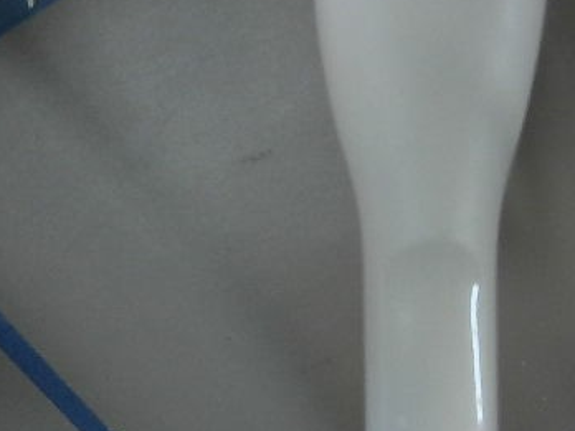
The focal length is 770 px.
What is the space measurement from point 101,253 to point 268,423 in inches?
3.54

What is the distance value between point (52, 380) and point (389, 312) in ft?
0.640

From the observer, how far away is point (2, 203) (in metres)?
0.251

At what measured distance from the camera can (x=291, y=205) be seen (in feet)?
0.811

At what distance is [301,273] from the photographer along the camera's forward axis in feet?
0.848

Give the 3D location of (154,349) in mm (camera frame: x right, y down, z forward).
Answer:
(-46, 47, 275)

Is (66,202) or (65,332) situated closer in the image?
(66,202)

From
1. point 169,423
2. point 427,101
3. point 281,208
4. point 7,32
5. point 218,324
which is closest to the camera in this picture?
point 427,101

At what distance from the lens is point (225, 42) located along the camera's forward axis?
224mm

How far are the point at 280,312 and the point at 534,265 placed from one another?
0.089m

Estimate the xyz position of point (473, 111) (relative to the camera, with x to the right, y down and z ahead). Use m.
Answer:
(0.028, -0.016, 0.113)

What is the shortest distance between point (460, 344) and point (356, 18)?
52 millimetres

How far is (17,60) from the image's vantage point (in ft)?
0.755

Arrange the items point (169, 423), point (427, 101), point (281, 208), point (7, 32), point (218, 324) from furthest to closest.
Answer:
point (169, 423), point (218, 324), point (281, 208), point (7, 32), point (427, 101)

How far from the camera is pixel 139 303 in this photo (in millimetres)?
266

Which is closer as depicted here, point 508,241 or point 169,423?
point 508,241

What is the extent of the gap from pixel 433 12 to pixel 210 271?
0.541 feet

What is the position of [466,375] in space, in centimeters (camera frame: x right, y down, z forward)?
(2.8, 2.5, 11.9)

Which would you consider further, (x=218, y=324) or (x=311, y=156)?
(x=218, y=324)

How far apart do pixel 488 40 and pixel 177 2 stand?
0.426 feet

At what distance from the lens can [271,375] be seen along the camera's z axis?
27.8cm

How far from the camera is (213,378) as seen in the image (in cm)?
27.9

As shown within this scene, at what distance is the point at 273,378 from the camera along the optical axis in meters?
0.279
